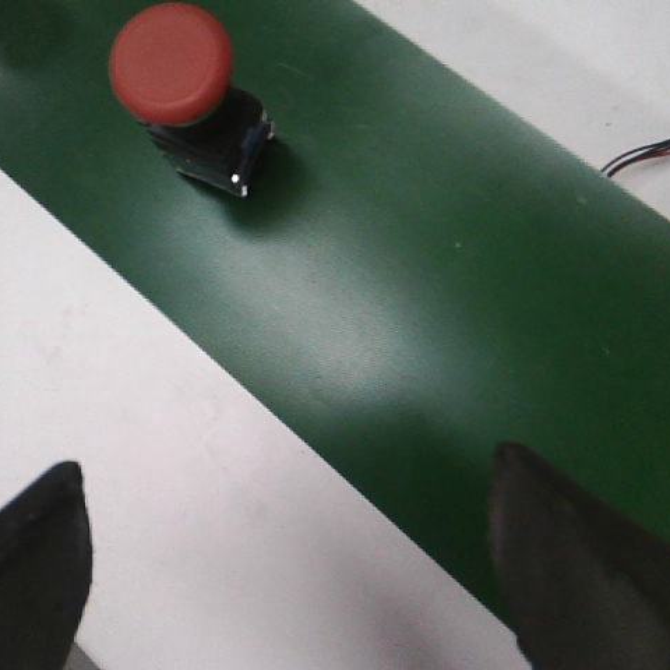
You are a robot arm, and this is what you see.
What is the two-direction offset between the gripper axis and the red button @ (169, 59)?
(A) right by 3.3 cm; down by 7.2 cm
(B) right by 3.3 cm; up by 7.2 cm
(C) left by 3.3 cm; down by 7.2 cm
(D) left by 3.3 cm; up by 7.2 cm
(D)
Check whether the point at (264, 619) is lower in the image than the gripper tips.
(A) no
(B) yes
(B)
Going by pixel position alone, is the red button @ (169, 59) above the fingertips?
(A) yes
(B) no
(A)
